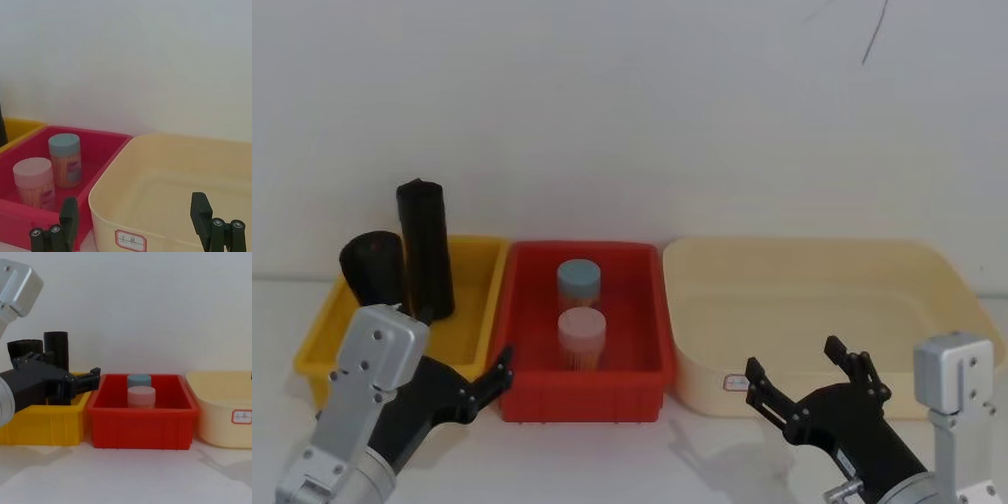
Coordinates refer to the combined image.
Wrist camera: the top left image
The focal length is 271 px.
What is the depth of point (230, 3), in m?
0.371
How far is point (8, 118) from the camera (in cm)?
56.2
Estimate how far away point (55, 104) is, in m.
0.524
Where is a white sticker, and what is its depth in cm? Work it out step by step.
Location: (131, 240)
Edges: (115, 236), (146, 245)
Size in the image = √((146 - 115)² + (245 - 236)²) = 32 px
Actual size ≈ 3.1 cm
Distance from the camera = focal length × actual size / size in the image = 271 × 3.1 / 32 = 26.3 cm
